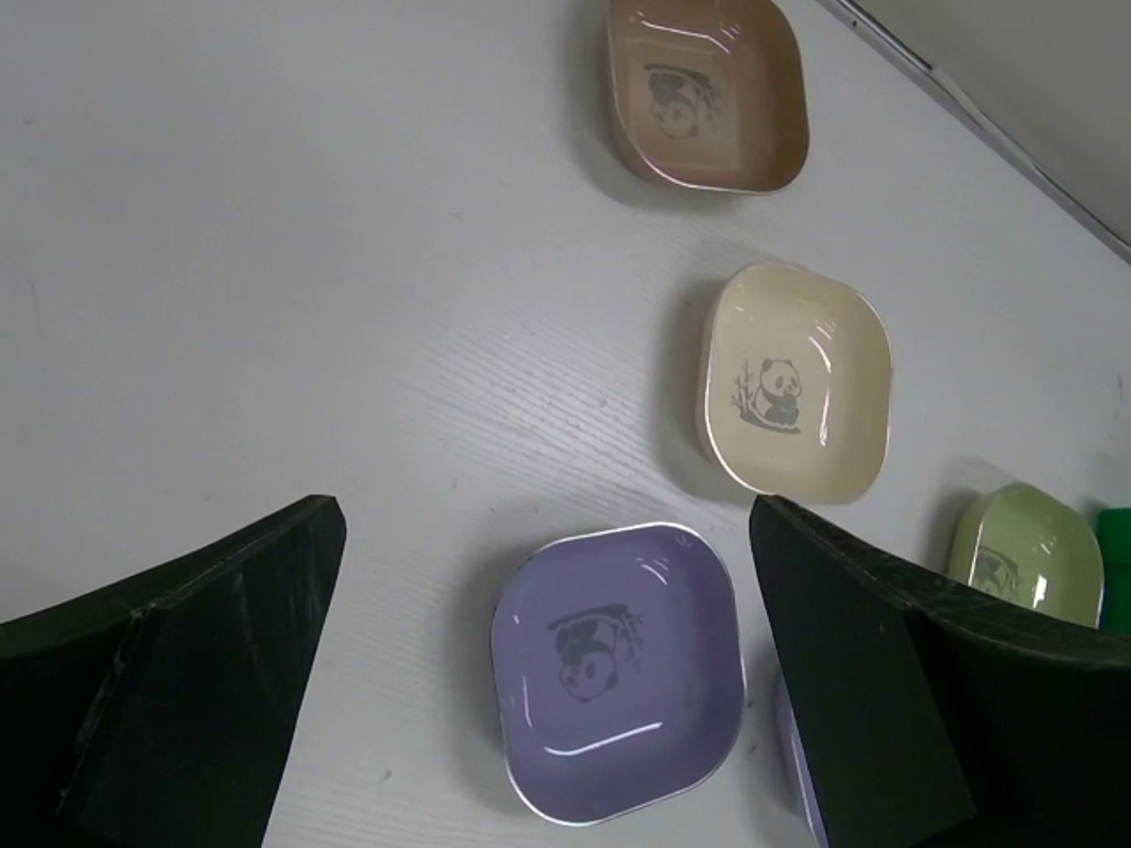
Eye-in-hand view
Input: Does the lavender plate at column 614, row 631 measure less than 2 inches from side to side? Answer in JSON.
Output: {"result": false}
Input: I'd like the distance from the camera to the lavender plate at column 614, row 631. Give it in inches. Answer in JSON.
Output: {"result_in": 15.4}
Input: How far apart, point to point, are the tan-brown plate at column 709, row 89 and the cream panda plate at column 796, row 398, in inches? Answer in JSON.
Output: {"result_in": 8.3}
